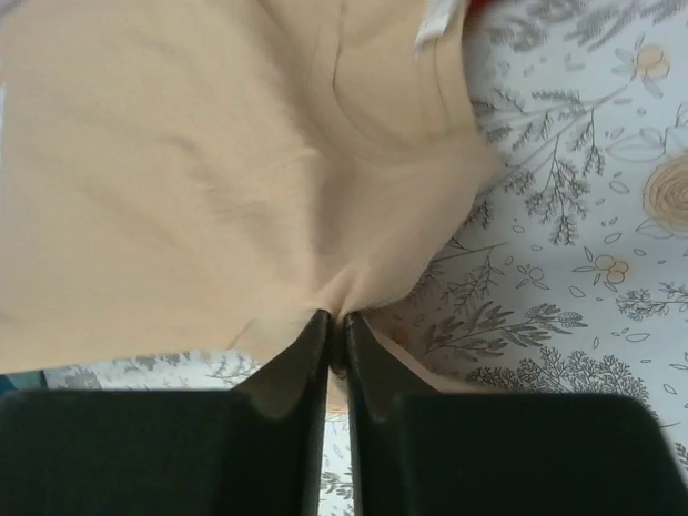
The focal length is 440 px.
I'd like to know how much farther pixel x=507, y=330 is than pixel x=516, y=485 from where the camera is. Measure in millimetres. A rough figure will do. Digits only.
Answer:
250
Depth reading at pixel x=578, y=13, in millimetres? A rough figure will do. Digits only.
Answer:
231
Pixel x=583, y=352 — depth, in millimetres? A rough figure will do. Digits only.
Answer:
258
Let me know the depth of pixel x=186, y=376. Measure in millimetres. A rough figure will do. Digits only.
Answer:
473
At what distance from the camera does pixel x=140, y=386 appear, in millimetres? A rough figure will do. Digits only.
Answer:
528
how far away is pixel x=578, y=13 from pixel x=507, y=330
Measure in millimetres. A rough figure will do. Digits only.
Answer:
184
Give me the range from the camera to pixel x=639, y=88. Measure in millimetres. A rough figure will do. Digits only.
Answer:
223
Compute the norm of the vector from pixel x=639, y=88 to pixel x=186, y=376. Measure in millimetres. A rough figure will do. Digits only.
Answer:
463
